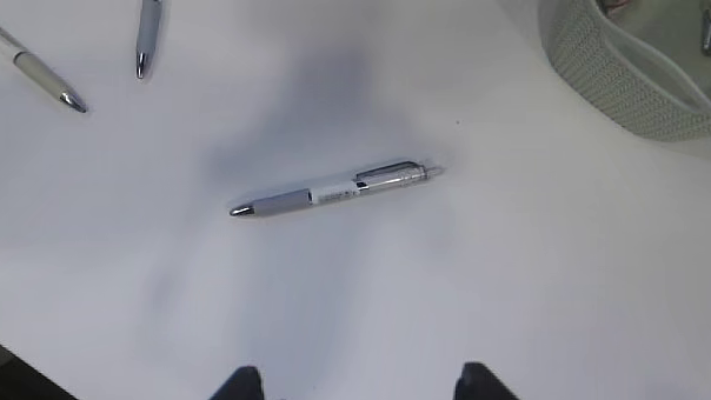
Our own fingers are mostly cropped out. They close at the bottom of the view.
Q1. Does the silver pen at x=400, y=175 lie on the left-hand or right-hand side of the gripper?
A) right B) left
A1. A

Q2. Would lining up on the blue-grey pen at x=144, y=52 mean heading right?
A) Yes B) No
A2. B

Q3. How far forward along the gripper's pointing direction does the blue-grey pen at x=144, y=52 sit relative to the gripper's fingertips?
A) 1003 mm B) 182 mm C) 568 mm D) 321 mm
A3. D

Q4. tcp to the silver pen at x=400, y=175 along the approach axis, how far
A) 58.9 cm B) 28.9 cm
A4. B

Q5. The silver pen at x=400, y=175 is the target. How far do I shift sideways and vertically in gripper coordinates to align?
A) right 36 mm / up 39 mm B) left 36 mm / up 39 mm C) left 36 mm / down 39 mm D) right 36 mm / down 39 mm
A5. D

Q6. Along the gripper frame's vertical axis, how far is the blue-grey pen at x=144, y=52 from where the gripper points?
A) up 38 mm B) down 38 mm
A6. A

